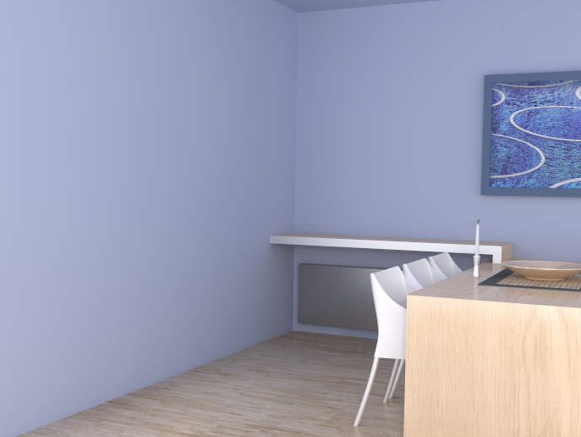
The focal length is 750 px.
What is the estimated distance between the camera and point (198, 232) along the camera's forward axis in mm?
5051

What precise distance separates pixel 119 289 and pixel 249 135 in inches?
71.0

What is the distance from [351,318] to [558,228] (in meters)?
1.78

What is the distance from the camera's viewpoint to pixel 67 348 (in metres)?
3.95

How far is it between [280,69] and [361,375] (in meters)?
2.58

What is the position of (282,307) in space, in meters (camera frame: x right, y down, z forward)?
(-0.06, 0.75, 6.26)

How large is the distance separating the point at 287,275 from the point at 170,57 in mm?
2318

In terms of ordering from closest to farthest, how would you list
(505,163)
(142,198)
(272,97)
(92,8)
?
(92,8), (142,198), (505,163), (272,97)

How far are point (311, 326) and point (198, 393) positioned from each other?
2068 millimetres

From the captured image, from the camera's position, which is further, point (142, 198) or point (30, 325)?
point (142, 198)

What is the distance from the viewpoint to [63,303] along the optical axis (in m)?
3.92

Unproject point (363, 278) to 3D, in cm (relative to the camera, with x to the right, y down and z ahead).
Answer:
(59, 48, 607)

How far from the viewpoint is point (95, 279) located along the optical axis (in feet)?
13.6

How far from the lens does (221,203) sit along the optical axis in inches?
209

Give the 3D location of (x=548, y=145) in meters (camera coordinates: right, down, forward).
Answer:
(1.88, -0.53, 5.44)

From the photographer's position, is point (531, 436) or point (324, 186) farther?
point (324, 186)

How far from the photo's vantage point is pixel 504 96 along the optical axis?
5560mm

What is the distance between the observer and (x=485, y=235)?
18.8 feet

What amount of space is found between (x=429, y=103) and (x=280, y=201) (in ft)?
4.67

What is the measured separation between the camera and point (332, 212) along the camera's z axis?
20.5 feet

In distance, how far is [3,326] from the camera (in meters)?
3.56

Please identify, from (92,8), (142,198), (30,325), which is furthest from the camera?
(142,198)
